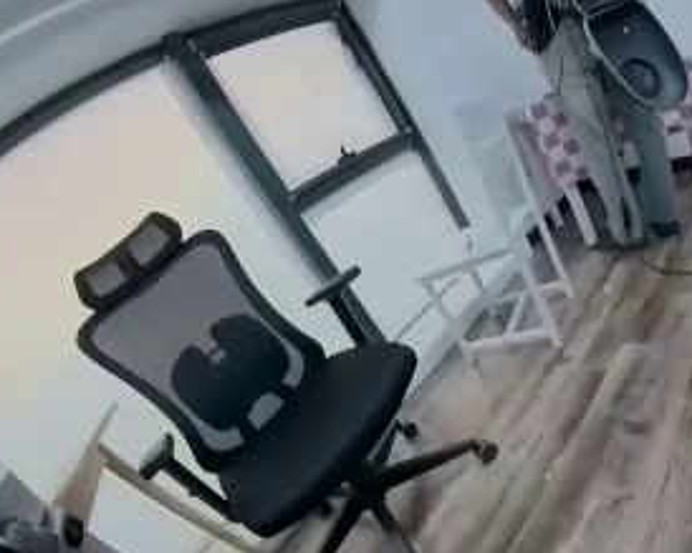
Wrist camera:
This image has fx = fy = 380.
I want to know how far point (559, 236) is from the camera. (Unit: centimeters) Measured from the camera, point (559, 236) is 205 centimetres away.
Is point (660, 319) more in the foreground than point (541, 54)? yes
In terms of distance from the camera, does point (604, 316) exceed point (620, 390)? yes
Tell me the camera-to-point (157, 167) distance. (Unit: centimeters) From the lens, point (157, 167) is about 156 centimetres away.
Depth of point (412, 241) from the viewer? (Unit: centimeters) Point (412, 241) sits 206 centimetres from the camera.
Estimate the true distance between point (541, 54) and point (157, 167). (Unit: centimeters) The vector from point (541, 54) to point (157, 167) has a length of 153 centimetres.
